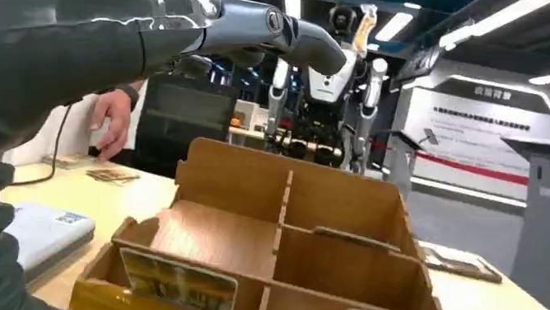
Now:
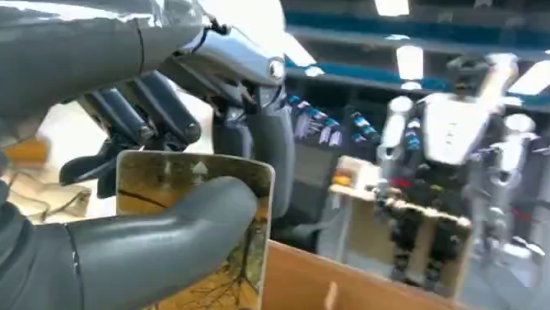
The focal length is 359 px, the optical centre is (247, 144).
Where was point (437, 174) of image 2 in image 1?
[318, 111]
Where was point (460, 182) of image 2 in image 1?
[338, 117]
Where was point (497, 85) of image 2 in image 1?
[364, 33]
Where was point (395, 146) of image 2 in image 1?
[282, 87]
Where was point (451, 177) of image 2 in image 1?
[330, 113]
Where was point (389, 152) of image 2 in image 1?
[276, 93]
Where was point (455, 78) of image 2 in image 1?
[332, 25]
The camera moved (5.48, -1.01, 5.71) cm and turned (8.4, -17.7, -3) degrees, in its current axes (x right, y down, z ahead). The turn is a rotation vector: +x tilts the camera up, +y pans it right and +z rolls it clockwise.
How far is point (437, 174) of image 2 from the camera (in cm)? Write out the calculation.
Match in image 1: (318, 111)
Lens distortion: small
With the camera's turn undone = (318, 111) rotated by (-8.4, 17.7, 3) degrees = (445, 171)
Shift in x = 445 - 437 = 8 px, too small to triangulate
Depth: about 197.7 cm
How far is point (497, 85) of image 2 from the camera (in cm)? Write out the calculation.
Match in image 1: (364, 33)
Lens distortion: small
With the camera's turn undone = (364, 33) rotated by (-8.4, 17.7, 3) degrees = (504, 85)
Shift in x = 504 - 497 = 7 px, too small to triangulate
Depth: about 181.6 cm
